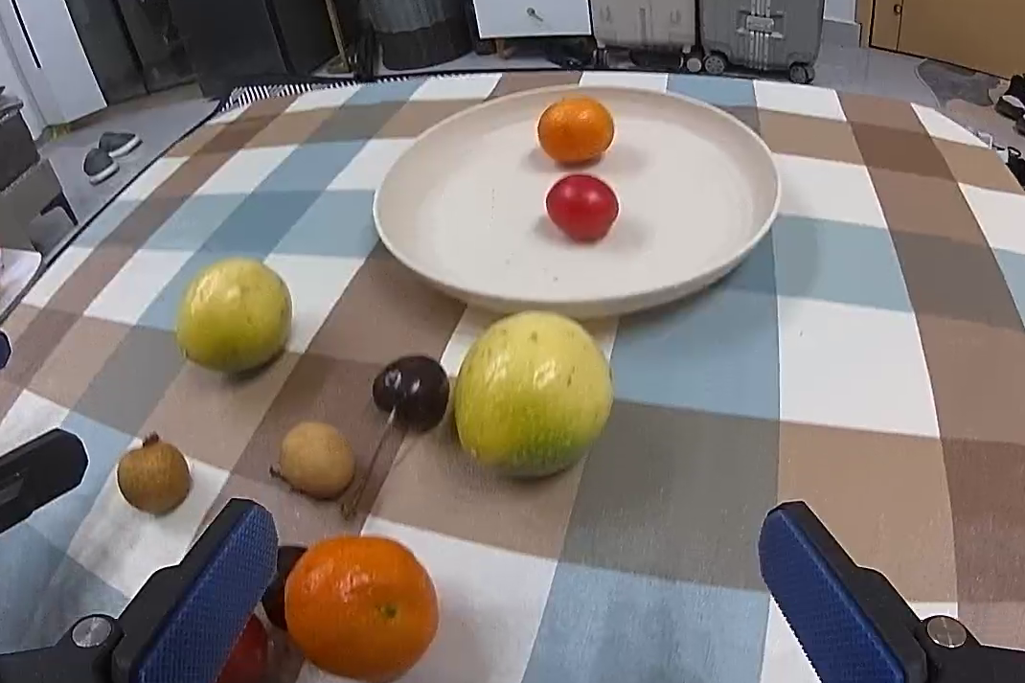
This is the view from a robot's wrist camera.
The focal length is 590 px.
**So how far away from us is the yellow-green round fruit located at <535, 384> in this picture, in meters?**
about 0.163 meters

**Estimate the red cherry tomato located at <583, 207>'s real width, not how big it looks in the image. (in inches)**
about 1.3 inches

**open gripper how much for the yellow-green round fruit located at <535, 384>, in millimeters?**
about 46 millimeters

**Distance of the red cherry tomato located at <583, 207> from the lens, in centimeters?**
about 25.3 centimeters

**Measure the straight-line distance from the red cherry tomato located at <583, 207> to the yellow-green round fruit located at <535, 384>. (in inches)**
about 4.6 inches

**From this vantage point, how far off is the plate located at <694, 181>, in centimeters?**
about 29.1 centimeters

